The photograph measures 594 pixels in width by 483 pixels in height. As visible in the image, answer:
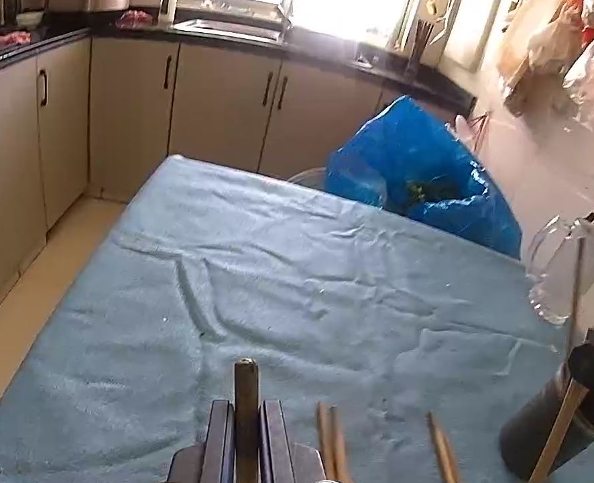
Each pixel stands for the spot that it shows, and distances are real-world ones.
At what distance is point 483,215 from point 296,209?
37.3 cm

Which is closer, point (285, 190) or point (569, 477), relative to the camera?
point (569, 477)

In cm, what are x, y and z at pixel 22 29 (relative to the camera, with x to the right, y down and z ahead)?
(-95.0, -83.1, 111.9)

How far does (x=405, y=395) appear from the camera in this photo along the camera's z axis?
35.6 cm

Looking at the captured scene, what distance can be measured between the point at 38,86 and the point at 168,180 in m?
0.909

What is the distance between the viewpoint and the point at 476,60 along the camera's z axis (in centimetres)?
138.0

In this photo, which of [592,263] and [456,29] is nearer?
[592,263]

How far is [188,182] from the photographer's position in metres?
0.551

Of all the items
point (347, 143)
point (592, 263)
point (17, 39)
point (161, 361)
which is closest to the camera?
point (161, 361)

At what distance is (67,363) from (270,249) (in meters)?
0.263

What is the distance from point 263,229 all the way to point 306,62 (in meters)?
1.071

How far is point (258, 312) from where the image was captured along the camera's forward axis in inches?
15.36

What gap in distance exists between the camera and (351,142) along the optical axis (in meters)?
0.788

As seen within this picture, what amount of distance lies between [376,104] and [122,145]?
101.3cm

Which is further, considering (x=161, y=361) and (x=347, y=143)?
(x=347, y=143)

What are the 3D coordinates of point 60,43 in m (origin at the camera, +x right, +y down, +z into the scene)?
(-0.746, -0.696, 1.096)

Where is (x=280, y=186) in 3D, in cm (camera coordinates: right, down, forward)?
(-2.3, -8.1, 60.7)

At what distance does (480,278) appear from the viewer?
570 mm

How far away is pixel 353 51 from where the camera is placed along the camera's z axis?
1524 mm

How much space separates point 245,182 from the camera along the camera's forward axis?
593 millimetres

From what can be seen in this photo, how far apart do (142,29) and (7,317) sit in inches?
44.09

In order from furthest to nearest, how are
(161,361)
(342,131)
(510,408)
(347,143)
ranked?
1. (342,131)
2. (347,143)
3. (510,408)
4. (161,361)

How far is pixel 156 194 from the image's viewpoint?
0.506 metres
